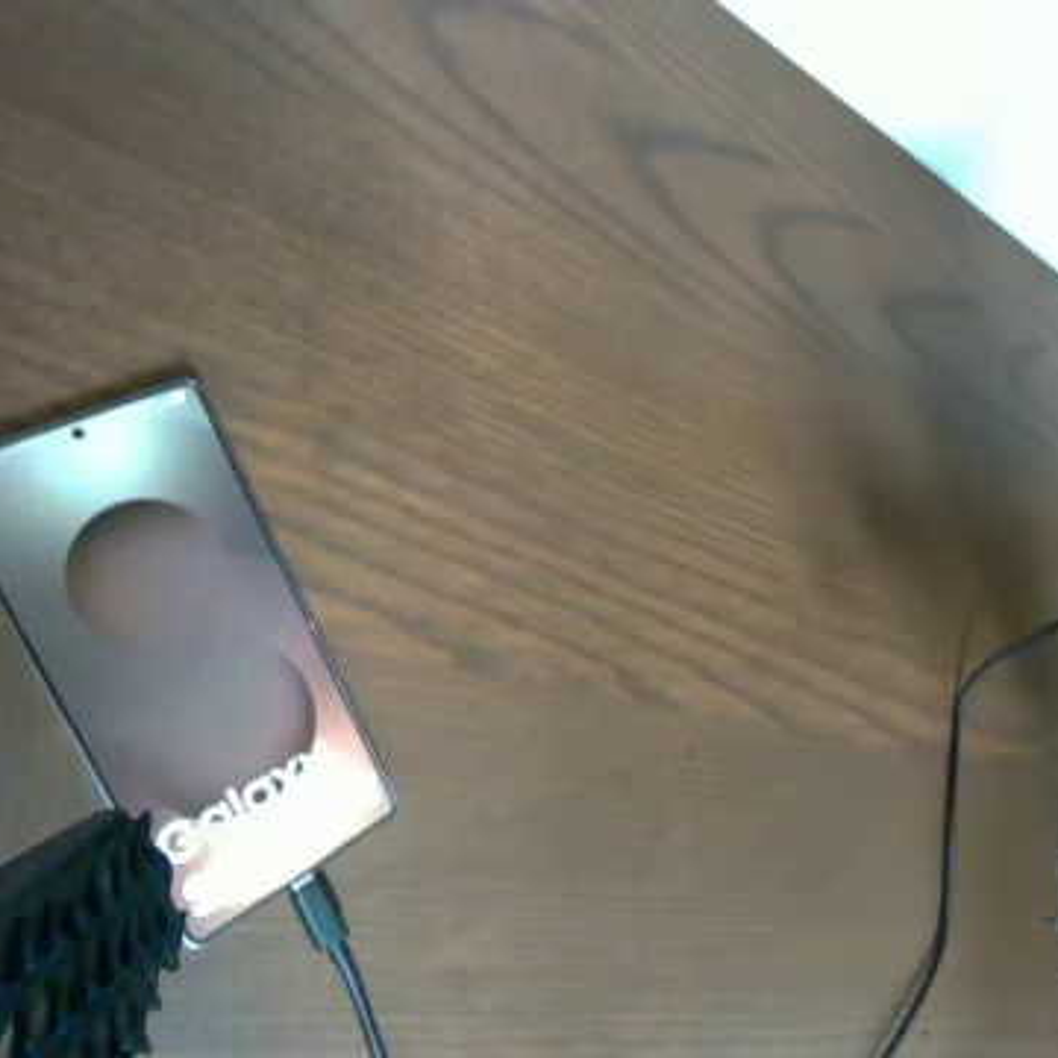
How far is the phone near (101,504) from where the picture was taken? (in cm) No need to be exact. 29 cm
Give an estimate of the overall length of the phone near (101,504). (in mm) 160 mm
